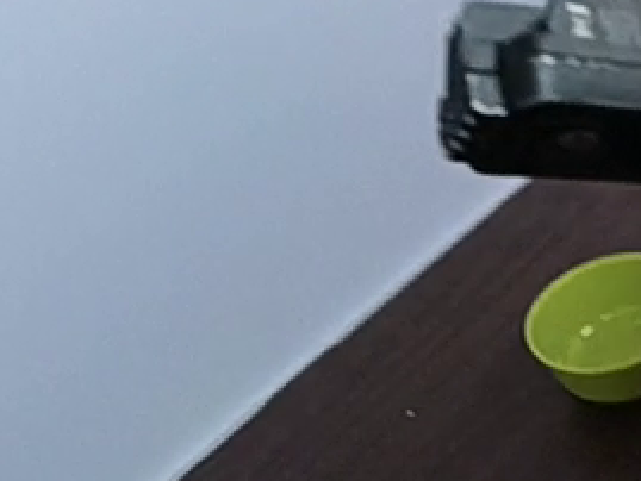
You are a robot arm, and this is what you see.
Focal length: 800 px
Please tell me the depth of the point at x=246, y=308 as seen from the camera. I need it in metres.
0.677 m
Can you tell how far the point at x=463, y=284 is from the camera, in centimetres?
67.0 cm
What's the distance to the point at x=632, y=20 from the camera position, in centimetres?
11.8 cm
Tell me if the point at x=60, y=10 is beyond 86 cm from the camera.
no
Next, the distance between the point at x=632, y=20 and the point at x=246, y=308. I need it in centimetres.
57.8 cm
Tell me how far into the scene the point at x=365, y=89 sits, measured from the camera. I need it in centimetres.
70.4 cm
